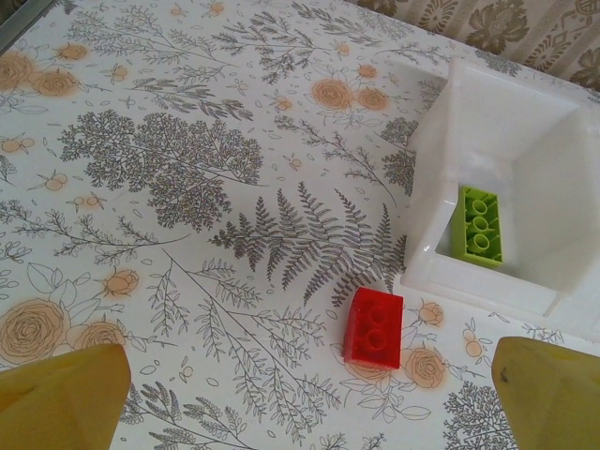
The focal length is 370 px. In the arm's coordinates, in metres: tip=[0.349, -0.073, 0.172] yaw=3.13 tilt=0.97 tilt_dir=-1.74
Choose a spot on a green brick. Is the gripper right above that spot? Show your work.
Green brick: at (478, 224)
Where the gripper would land: (255, 398)
Gap right in the picture ≈ 0.173 m
Gap up in the picture ≈ 0.127 m
Picture right, in the arm's axes = (cos(yaw), sin(yaw)) = (cos(3.13), sin(3.13)) = (-1.000, 0.012)
Picture up, in the arm's axes = (-sin(yaw), cos(yaw)) = (-0.012, -1.000)
Move = gap right × picture right + gap up × picture up = 0.173 × (-1.000, 0.012) + 0.127 × (-0.012, -1.000) = (-0.175, -0.125) m
Target = tip + move = (0.349, -0.073) + (-0.175, -0.125) = (0.174, -0.198) m
Length of the move = √((-0.175)² + (-0.125)²) = 0.215 m
Lined up (within 0.02 m)? 0.215 ≥ 0.02, so no
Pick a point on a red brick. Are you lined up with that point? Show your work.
Red brick: at (374, 324)
Where the gripper would land: (255, 398)
Gap right in the picture ≈ 0.074 m
Gap up in the picture ≈ 0.043 m
Picture right, in the arm's axes = (cos(yaw), sin(yaw)) = (cos(3.13), sin(3.13)) = (-1.000, 0.012)
Picture up, in the arm's axes = (-sin(yaw), cos(yaw)) = (-0.012, -1.000)
Move = gap right × picture right + gap up × picture up = 0.074 × (-1.000, 0.012) + 0.043 × (-0.012, -1.000) = (-0.075, -0.042) m
Target = tip + move = (0.349, -0.073) + (-0.075, -0.042) = (0.274, -0.115) m
Length of the move = √((-0.075)² + (-0.042)²) = 0.086 m
Lined up (within 0.02 m)? 0.086 ≥ 0.02, so no
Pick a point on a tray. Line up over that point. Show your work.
Tray: at (436, 141)
Where the gripper would land: (255, 398)
Gap right in the picture ≈ 0.119 m
Gap up in the picture ≈ 0.168 m
Picture right, in the arm's axes = (cos(yaw), sin(yaw)) = (cos(3.13), sin(3.13)) = (-1.000, 0.012)
Picture up, in the arm's axes = (-sin(yaw), cos(yaw)) = (-0.012, -1.000)
Move = gap right × picture right + gap up × picture up = 0.119 × (-1.000, 0.012) + 0.168 × (-0.012, -1.000) = (-0.121, -0.167) m
Target = tip + move = (0.349, -0.073) + (-0.121, -0.167) = (0.228, -0.240) m
Length of the move = √((-0.121)² + (-0.167)²) = 0.206 m
Lined up before moving (within 0.02 m)? 0.206 ≥ 0.02, so no
